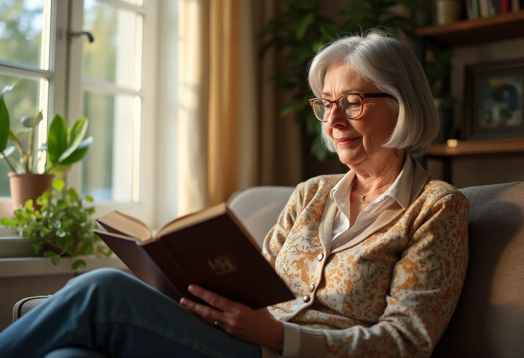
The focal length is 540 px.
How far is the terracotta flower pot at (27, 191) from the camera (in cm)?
190.7
